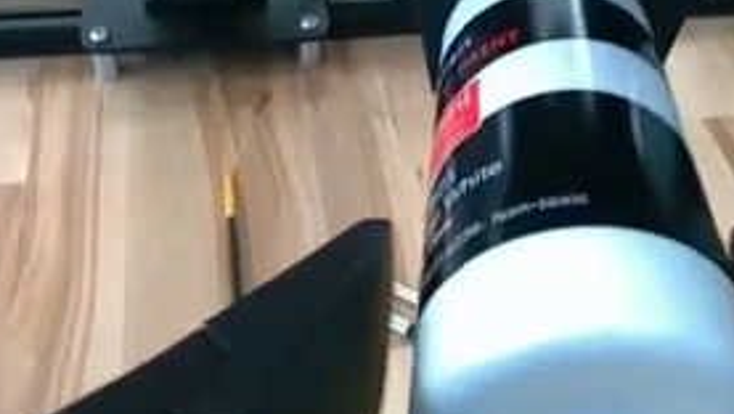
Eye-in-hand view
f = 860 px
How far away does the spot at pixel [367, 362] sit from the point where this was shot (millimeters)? 89 mm
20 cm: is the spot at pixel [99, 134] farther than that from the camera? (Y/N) Y
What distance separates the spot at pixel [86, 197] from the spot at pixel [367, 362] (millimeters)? 366 mm
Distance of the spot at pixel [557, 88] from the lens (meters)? 0.098 m
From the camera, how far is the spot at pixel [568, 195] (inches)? 3.3 in
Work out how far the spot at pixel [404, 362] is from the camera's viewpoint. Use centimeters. 37.5 cm
